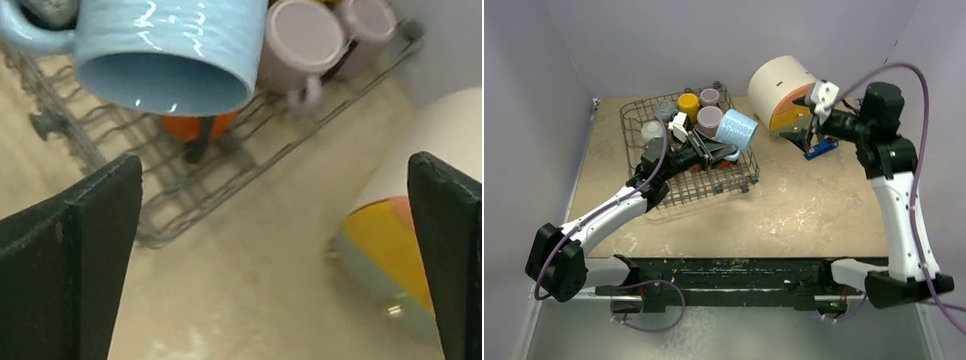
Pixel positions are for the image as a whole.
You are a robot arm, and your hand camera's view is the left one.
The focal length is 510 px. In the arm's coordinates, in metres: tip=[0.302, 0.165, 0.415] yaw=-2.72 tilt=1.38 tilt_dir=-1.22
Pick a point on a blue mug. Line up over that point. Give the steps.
Blue mug: pixel (165, 5)
Where the gripper would land: (127, 303)
Error right in the image ≈ -0.032 m (as if seen from straight overhead; perspective puts the point's pixel right of the landing spot)
Error up in the image ≈ 0.087 m
Image right, in the arm's axes = (cos(yaw), sin(yaw)) = (cos(-2.72), sin(-2.72)) = (-0.912, -0.409)
Image up, in the arm's axes = (-sin(yaw), cos(yaw)) = (0.409, -0.912)
Move = error right · image right + error up · image up = -0.032 · (-0.912, -0.409) + 0.087 · (0.409, -0.912) = (0.065, -0.066) m
New position = tip + move = (0.302, 0.165) + (0.065, -0.066) = (0.367, 0.099) m
Distance to move = √(0.065² + (-0.066)²) = 0.093 m
Lined up before the move (within 0.02 m)? 0.093 ≥ 0.02, so no
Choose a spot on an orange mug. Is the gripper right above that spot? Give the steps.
Orange mug: pixel (195, 127)
Where the gripper would land: (127, 303)
Error right in the image ≈ 0.042 m
Error up in the image ≈ 0.172 m
Image right, in the arm's axes = (cos(yaw), sin(yaw)) = (cos(-2.72), sin(-2.72)) = (-0.912, -0.409)
Image up, in the arm's axes = (-sin(yaw), cos(yaw)) = (0.409, -0.912)
Move = error right · image right + error up · image up = 0.042 · (-0.912, -0.409) + 0.172 · (0.409, -0.912) = (0.032, -0.174) m
New position = tip + move = (0.302, 0.165) + (0.032, -0.174) = (0.334, -0.009) m
Distance to move = √(0.032² + (-0.174)²) = 0.177 m
Lined up (within 0.02 m)? 0.177 ≥ 0.02, so no
